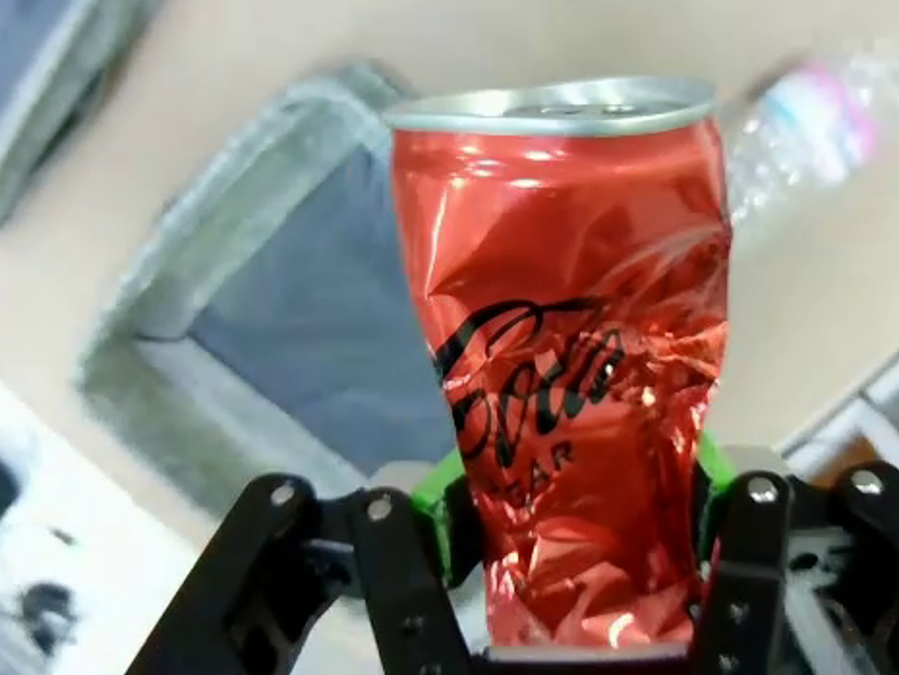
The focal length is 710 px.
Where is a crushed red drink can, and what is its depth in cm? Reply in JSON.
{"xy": [565, 231], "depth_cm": 9.6}
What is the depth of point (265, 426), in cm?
39.6
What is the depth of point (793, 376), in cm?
41.8
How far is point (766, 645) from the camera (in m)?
0.072
